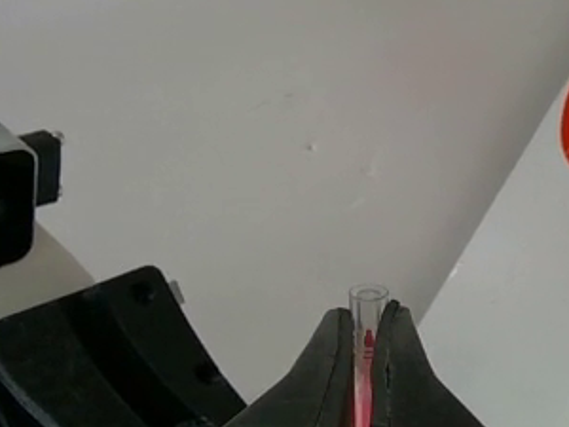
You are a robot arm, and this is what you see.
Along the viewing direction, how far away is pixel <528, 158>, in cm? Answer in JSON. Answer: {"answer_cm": 67.3}
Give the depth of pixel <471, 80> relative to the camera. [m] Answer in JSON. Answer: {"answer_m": 0.696}
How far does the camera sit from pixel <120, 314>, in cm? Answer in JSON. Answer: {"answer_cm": 22.6}
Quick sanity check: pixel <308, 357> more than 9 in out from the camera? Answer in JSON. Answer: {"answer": false}
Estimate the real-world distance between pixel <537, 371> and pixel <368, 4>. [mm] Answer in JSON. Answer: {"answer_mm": 351}
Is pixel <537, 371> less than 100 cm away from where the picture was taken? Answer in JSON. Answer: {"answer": true}
